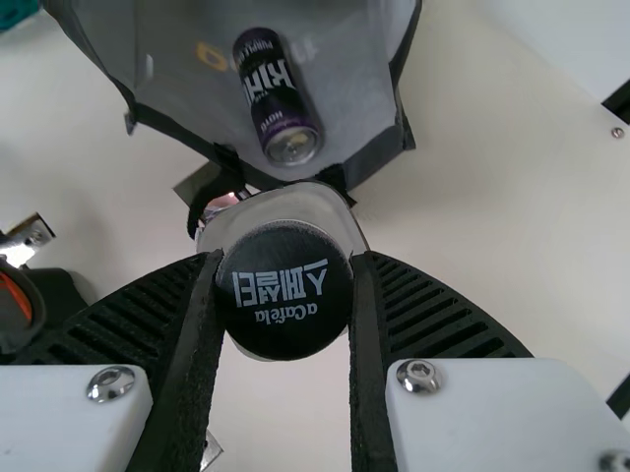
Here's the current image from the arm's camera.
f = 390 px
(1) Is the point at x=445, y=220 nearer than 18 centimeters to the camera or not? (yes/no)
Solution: no
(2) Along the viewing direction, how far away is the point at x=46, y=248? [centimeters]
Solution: Estimated at 39.9 centimeters.
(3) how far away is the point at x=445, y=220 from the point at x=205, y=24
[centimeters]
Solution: Straight line: 34.1 centimeters.
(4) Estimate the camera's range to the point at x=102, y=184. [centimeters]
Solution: Maybe 42.1 centimeters.
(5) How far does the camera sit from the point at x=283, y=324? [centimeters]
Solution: Estimated at 10.6 centimeters.
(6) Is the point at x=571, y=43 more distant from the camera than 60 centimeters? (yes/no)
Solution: no
